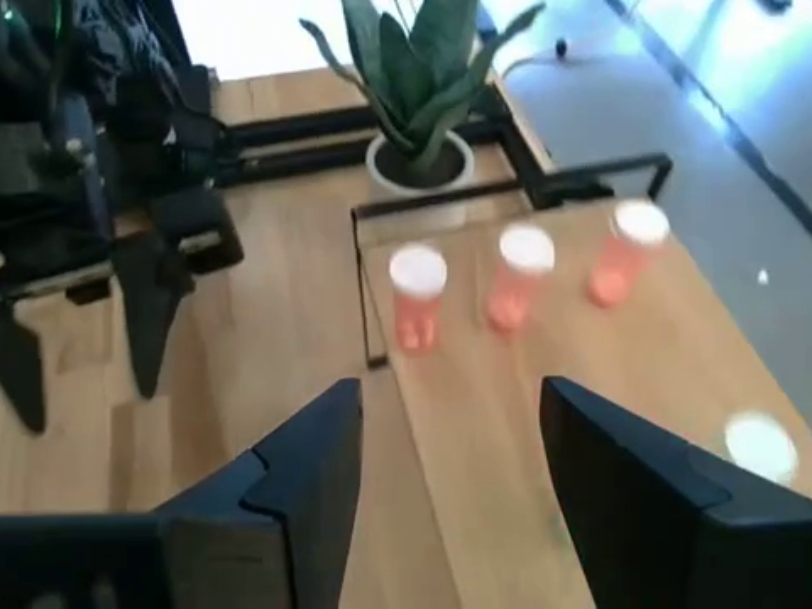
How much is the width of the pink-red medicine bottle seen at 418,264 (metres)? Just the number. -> 0.021
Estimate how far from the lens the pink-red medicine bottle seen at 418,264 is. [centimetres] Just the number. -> 25.1
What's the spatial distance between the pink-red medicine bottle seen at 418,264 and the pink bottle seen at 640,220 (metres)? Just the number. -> 0.113
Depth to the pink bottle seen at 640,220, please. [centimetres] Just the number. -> 26.8
